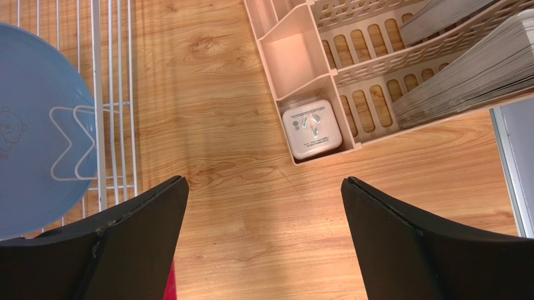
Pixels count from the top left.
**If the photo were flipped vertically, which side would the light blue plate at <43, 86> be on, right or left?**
left

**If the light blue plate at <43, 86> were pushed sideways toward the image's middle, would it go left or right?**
right

